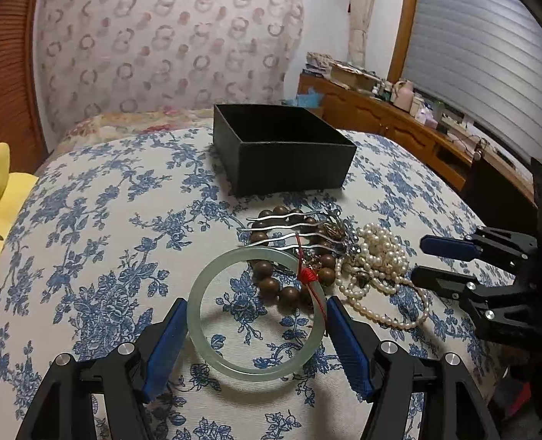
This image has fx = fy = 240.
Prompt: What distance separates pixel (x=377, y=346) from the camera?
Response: Approx. 73 mm.

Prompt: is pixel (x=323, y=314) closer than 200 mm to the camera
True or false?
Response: True.

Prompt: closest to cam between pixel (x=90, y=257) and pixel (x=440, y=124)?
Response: Pixel (x=90, y=257).

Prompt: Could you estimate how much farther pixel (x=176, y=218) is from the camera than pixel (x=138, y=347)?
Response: Approx. 124 mm.

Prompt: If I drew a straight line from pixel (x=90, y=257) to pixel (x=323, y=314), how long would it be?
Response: Approx. 174 mm.

